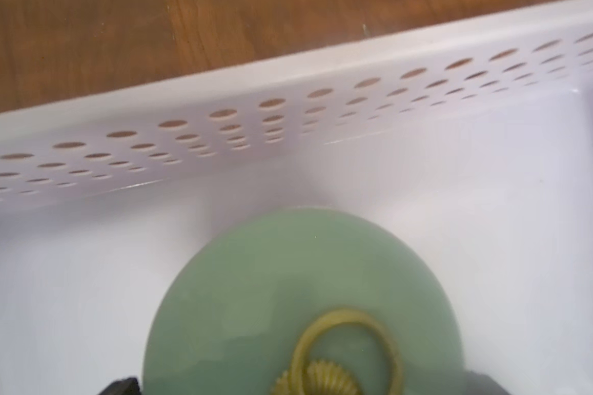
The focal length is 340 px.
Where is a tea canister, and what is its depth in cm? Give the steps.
Location: (271, 281)
Opposite edges: (146, 350), (462, 350)
Span in pixels = 462 − 146 = 316 px
Physical span ≈ 7.8 cm
Depth = focal length × physical span ÷ span in pixels = 340 × 7.8 ÷ 316 = 8.4 cm
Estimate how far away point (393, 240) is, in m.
0.09
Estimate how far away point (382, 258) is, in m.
0.09
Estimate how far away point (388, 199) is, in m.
0.17
